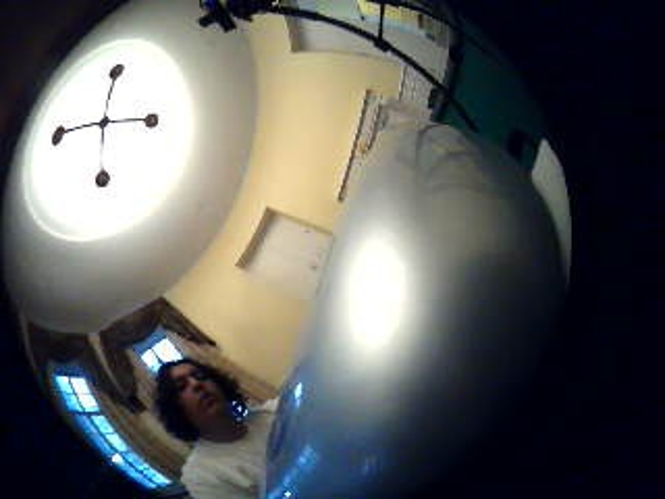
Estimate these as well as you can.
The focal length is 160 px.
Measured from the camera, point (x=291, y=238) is 3.43 m away.
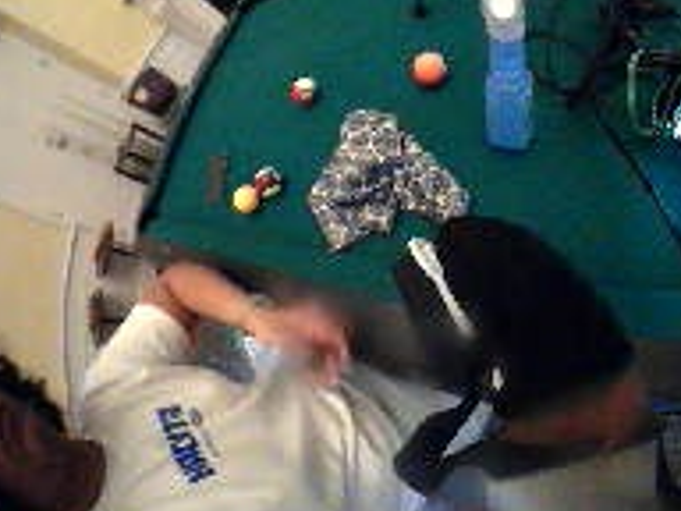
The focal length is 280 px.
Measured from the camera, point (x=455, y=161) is 0.37 m away.
